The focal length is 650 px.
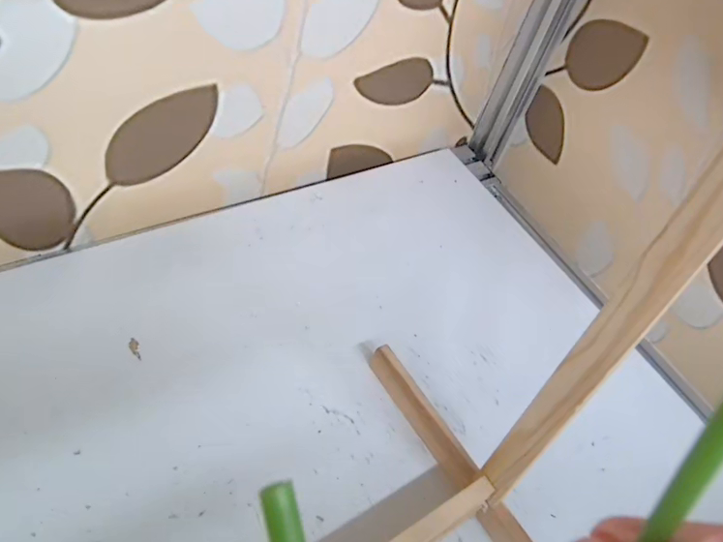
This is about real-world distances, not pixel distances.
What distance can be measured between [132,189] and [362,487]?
0.310 metres

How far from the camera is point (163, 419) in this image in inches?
18.73

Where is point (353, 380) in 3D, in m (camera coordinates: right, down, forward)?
(-0.006, 0.087, 0.542)

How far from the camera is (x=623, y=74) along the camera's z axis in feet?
2.295

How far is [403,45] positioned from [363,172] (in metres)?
0.136

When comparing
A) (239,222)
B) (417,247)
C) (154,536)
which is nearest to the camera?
(154,536)

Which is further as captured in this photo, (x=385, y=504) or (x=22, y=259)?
(x=22, y=259)

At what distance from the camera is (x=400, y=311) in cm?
60.5

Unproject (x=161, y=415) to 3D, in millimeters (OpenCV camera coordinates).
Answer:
(-148, 101, 479)

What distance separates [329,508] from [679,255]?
0.946ft

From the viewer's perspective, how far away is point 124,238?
0.598 m

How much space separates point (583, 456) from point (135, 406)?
0.369 metres

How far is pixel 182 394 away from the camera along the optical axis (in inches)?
19.42

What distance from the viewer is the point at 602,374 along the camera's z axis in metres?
0.368

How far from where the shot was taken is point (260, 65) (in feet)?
1.839

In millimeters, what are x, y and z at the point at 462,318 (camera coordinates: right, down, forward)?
(96, 44, 619)

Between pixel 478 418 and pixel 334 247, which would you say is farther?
pixel 334 247

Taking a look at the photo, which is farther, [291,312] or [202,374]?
[291,312]

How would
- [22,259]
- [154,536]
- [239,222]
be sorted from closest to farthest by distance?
[154,536], [22,259], [239,222]

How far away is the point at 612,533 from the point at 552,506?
0.421 m

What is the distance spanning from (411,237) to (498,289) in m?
0.102

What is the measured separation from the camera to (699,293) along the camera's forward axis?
68.7 centimetres

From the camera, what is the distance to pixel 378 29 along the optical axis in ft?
2.017
